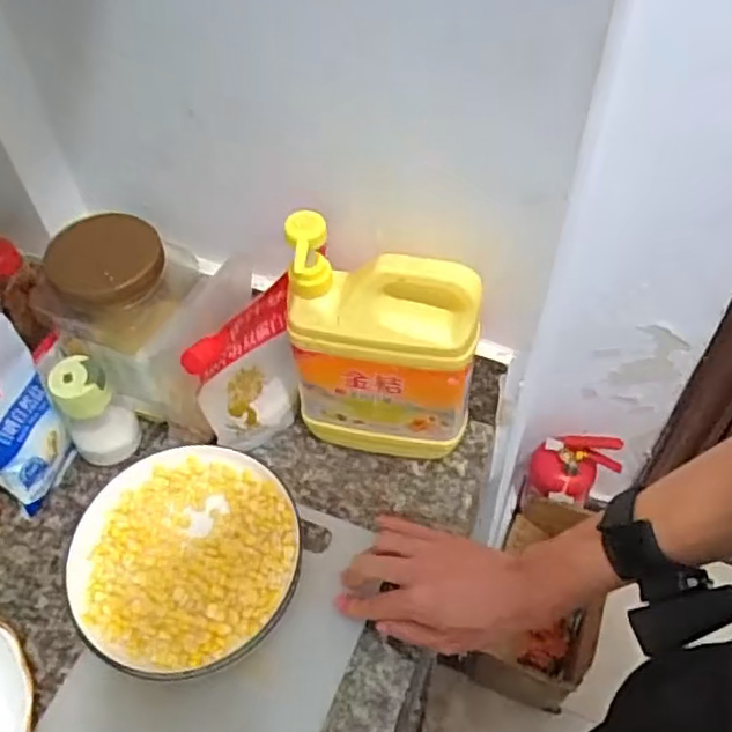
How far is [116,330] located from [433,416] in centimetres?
27.4

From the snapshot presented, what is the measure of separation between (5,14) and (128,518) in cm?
39.5

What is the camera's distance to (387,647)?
60.1 cm

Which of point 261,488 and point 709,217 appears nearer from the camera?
point 261,488

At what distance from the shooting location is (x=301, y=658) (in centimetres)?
61.7

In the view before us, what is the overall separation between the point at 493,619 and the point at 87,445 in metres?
0.39

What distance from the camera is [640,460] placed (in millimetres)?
1352

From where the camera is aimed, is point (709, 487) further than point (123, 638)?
No

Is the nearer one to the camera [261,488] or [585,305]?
[261,488]

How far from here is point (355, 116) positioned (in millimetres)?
559

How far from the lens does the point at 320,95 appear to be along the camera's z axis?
0.54 metres

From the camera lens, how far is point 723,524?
17.29 inches

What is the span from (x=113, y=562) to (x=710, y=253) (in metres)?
0.91

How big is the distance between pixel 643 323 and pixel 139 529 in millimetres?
764

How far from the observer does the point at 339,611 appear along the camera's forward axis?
2.050 ft

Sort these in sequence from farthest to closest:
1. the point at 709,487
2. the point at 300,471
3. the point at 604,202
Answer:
1. the point at 604,202
2. the point at 300,471
3. the point at 709,487

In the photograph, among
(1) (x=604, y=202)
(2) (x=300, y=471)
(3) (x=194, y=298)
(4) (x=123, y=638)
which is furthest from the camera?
(1) (x=604, y=202)

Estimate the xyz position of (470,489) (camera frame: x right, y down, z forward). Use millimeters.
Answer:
(96, 113, 690)

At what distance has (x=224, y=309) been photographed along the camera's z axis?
0.66m

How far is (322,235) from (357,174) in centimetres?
10.8

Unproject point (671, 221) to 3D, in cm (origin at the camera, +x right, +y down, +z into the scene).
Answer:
(42.4, -20.1, 103.7)

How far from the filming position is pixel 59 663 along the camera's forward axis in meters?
0.60

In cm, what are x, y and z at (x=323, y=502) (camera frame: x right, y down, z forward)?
(-3.9, 12.3, 68.2)
